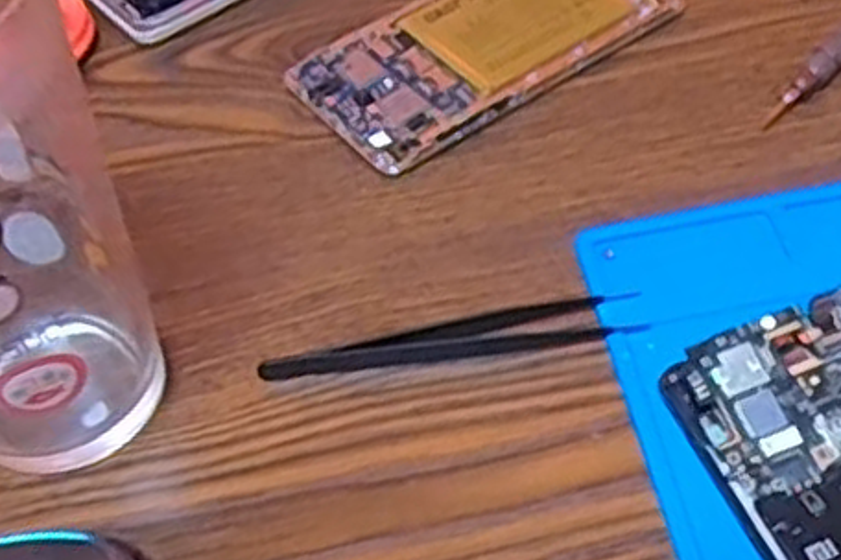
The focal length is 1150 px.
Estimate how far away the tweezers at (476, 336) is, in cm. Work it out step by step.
Edge pixels: (259, 366), (633, 301)
Actual size across the view: about 11.5 cm
Apparent size = sqrt((633 - 259)^2 + (366 - 301)^2) = 380 px
Depth = focal length * actual size / apparent size = 1150 * 11.5 / 380 = 34.8 cm
